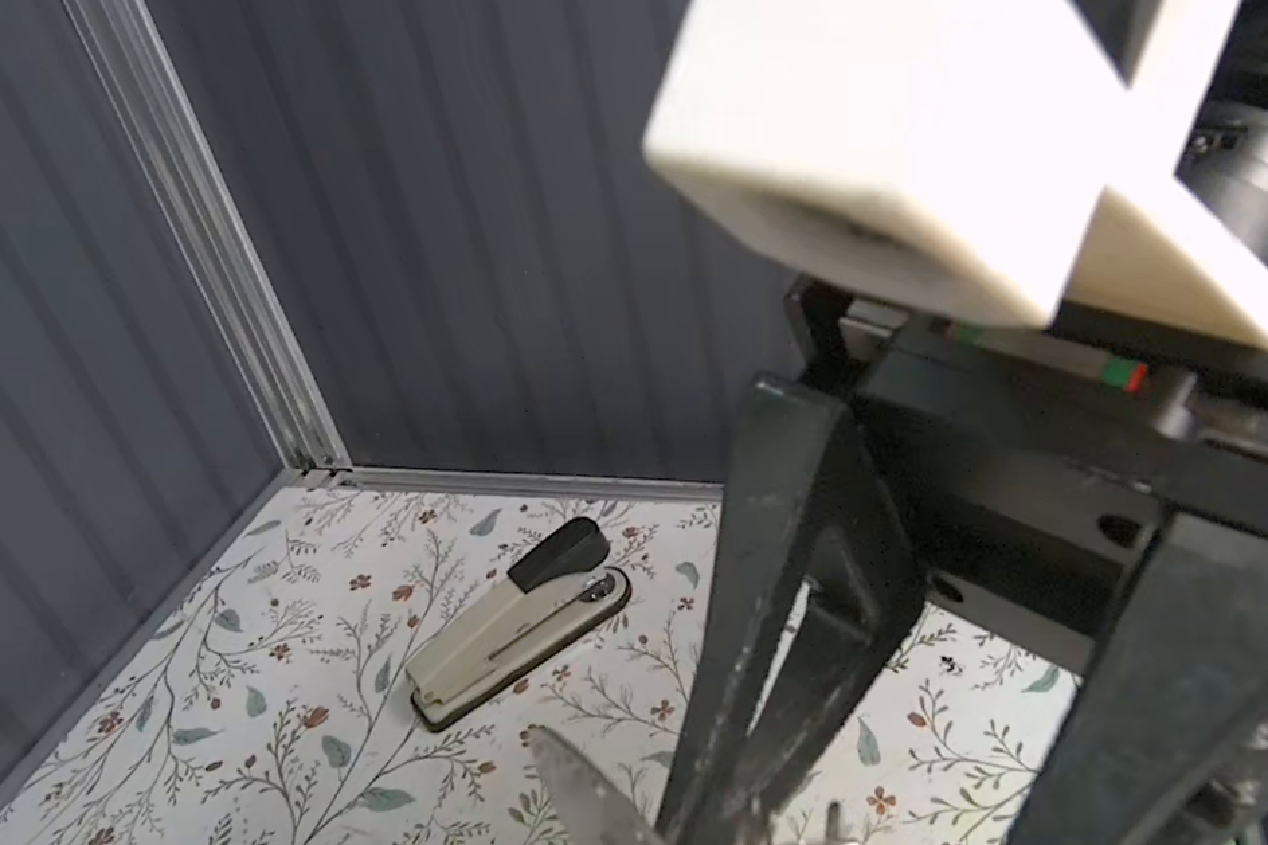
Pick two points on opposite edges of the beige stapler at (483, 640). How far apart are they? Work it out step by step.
True span ≈ 14.2 cm
Edges: (410, 689), (606, 558)
Span in pixels = √((606 − 410)² + (689 − 558)²) = 236 px
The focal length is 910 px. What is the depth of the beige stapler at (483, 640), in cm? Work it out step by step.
Depth = focal length × true span / span in pixels = 910 × 14.2 / 236 = 54.8 cm
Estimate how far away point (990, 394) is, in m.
0.14
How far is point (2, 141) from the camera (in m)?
0.58
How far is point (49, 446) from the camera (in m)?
0.62
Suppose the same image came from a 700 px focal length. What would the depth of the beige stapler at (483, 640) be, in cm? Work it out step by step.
Depth = focal length × true span / span in pixels = 700 × 14.2 / 236 = 42.1 cm
